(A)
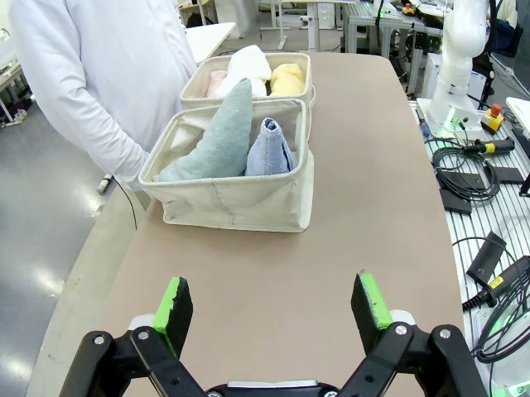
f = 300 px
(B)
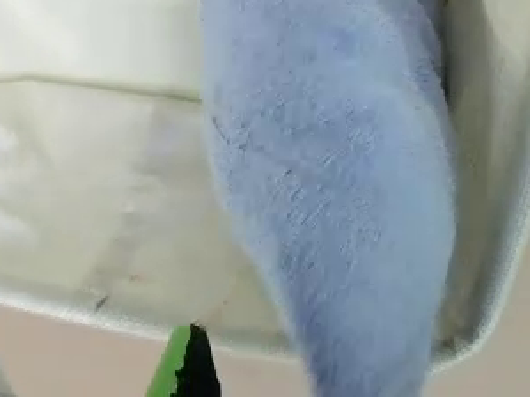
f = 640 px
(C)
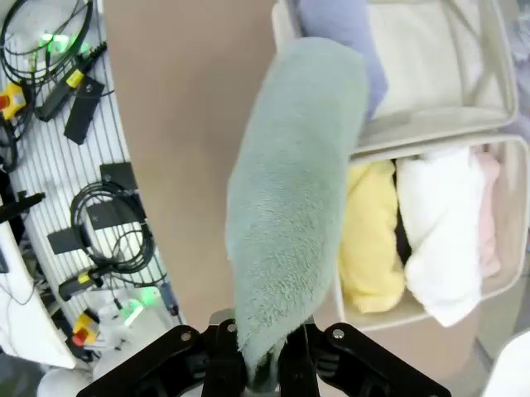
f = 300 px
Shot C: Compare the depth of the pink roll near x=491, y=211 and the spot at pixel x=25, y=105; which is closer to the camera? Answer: pink roll near x=491, y=211
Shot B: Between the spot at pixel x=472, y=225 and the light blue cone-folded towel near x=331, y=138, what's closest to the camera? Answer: light blue cone-folded towel near x=331, y=138
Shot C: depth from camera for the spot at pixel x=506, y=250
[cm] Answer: 34.6
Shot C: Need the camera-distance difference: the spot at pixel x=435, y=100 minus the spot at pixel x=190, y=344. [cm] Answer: 28.7
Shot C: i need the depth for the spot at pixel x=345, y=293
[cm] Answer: 40.6
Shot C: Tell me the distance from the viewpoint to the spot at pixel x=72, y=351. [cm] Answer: 81.5
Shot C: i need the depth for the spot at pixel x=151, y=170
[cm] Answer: 45.5
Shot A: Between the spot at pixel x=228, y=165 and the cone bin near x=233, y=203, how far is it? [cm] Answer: 7.6
